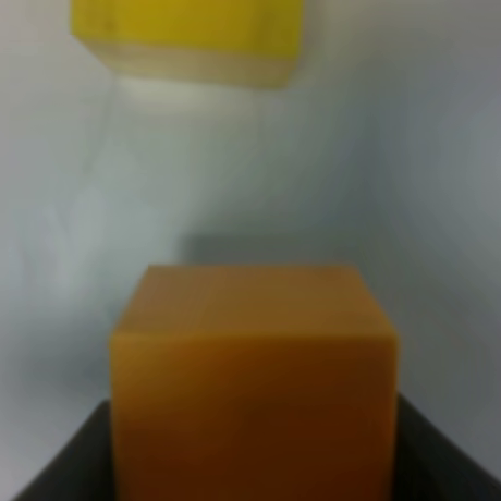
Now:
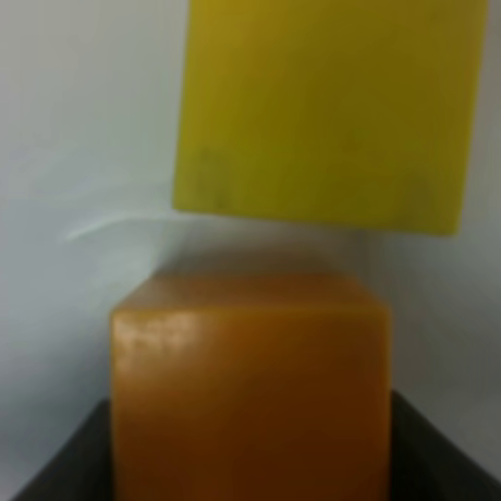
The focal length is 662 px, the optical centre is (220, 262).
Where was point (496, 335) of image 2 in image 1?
[359, 186]
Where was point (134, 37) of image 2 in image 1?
out of view
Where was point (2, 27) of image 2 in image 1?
out of view
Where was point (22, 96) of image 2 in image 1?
out of view
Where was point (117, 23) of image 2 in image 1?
out of view
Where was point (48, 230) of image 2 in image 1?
out of view
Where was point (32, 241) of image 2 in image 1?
out of view
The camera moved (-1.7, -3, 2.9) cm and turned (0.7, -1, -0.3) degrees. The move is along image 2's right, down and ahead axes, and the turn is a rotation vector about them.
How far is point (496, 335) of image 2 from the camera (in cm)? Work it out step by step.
Same point in image 1: (359, 186)
Lens distortion: small
Without the rotation = (359, 186) rotated by (-0.7, 1, 0.3) degrees = (371, 195)
Shift in y = 195 - 335 = -140 px
Pixels from centre = 195 - 262 = -67 px
Depth = (focal length * move down - pixels from centre * move ahead) / shift = (662 * (-3) - (-67) * 2.9) / (-140) = (-1986 - (-194.3)) / (-140) = -1791.7 / (-140) = 12.8 cm
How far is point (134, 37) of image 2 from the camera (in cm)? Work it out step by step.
Same point in image 1: out of view, so can't triangulate
Depth ≈ 12.7 cm
